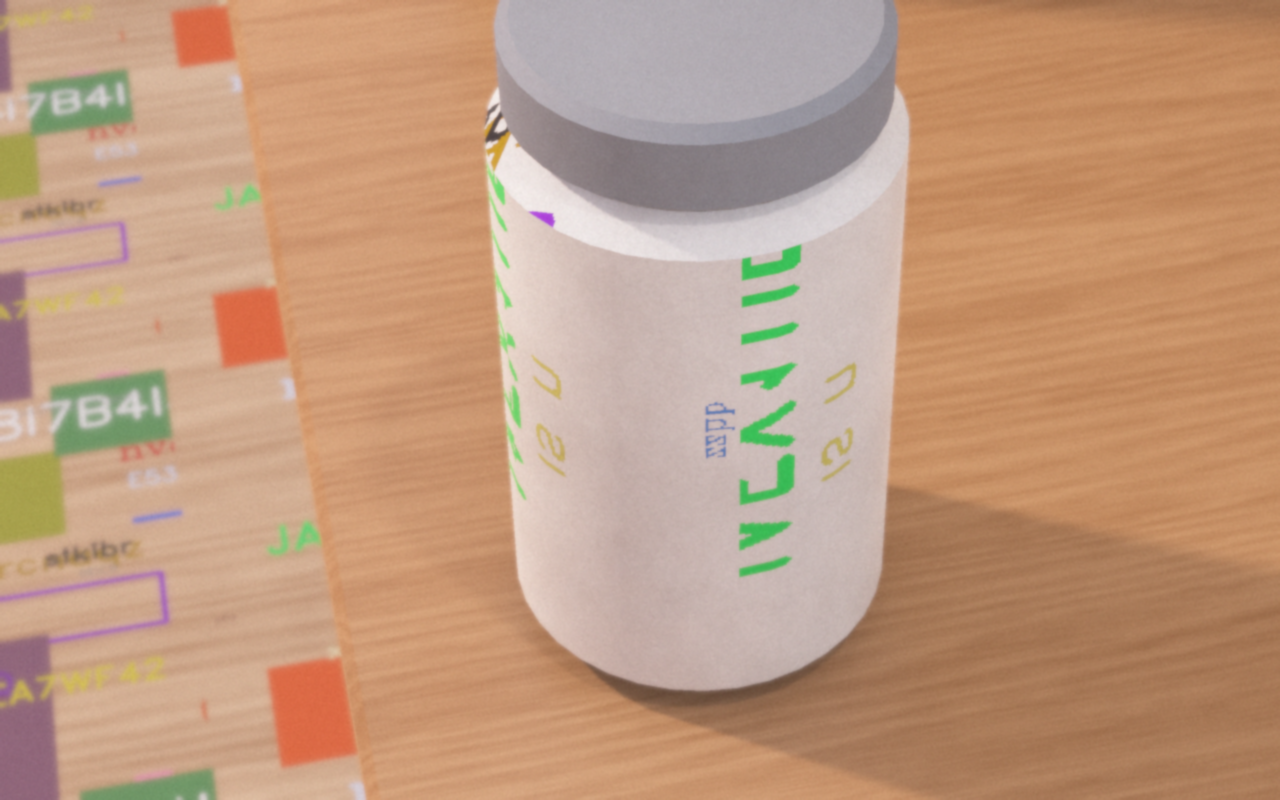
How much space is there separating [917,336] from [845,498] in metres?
0.092

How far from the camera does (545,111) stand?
350mm

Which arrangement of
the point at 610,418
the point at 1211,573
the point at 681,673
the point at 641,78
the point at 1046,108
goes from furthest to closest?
the point at 1046,108, the point at 1211,573, the point at 681,673, the point at 610,418, the point at 641,78

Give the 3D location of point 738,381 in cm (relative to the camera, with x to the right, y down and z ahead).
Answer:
(1.4, -0.3, 37.0)

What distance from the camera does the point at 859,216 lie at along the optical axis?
0.361m

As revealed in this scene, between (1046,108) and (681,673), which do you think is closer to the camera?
(681,673)

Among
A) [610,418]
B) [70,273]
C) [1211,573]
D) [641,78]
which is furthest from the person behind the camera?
[70,273]

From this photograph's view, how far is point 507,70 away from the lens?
0.356 meters

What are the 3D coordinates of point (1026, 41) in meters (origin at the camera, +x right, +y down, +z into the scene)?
(0.082, -0.076, 0.551)

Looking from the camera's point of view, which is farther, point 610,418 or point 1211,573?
point 1211,573

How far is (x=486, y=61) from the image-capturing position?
21.65 inches

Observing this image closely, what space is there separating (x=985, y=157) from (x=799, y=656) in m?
0.146

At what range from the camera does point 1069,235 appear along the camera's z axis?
1.656 feet

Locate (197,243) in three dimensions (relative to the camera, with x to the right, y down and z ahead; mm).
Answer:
(-306, -108, 1796)

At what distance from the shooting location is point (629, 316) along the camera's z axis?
0.363m

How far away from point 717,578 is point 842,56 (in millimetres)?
88

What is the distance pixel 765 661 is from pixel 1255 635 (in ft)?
0.273

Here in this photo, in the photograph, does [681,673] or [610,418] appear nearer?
[610,418]

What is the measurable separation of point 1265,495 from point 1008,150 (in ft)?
0.341

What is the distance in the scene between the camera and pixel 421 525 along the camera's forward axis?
0.451m

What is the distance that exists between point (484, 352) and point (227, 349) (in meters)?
1.256

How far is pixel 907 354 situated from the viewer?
481 millimetres

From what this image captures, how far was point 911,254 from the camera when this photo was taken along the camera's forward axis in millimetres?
502
